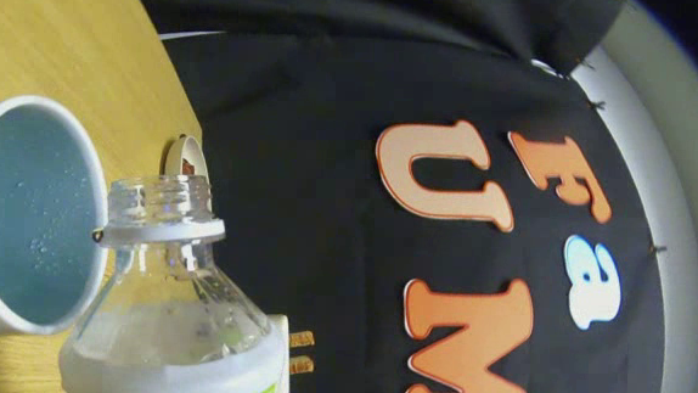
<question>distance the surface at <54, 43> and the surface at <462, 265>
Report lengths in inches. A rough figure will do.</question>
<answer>They're about 30 in apart.</answer>
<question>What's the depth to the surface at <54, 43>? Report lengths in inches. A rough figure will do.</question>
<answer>11 in from the camera.</answer>
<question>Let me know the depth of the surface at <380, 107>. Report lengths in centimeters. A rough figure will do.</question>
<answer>Its depth is about 95 cm.</answer>
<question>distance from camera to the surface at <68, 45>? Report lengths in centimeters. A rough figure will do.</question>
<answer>Approximately 32 cm.</answer>
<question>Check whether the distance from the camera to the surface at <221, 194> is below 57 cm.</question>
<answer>no</answer>
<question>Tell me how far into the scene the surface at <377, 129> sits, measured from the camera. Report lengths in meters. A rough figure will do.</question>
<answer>I'd say 0.91 m.</answer>
